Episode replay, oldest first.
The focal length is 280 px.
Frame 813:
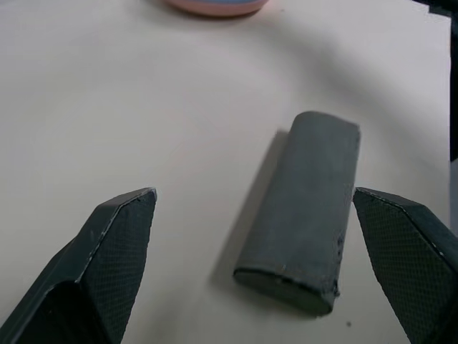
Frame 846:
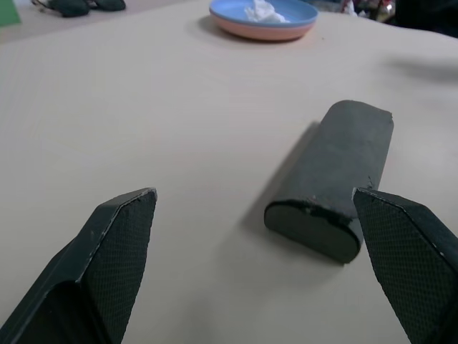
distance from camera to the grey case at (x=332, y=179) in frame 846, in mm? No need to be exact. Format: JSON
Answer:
{"estimate_mm": 169}
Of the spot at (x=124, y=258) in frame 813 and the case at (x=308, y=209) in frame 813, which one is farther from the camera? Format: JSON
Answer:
{"estimate": "case at (x=308, y=209) in frame 813"}
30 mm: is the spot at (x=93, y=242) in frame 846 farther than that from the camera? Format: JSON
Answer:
{"estimate": true}
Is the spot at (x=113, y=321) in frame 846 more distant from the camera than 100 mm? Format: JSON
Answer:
{"estimate": false}
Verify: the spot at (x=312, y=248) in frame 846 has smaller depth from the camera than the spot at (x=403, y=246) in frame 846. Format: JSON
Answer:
{"estimate": false}
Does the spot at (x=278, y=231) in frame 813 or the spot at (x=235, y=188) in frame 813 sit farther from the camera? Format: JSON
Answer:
{"estimate": "spot at (x=235, y=188) in frame 813"}
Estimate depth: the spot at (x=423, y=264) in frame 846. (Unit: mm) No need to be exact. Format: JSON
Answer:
{"estimate_mm": 64}
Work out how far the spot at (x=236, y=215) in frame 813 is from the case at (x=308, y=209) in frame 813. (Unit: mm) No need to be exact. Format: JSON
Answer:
{"estimate_mm": 52}
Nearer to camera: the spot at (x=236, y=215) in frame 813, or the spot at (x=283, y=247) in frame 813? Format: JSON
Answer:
{"estimate": "spot at (x=283, y=247) in frame 813"}
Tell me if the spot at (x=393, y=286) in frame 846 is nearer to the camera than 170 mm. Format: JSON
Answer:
{"estimate": true}
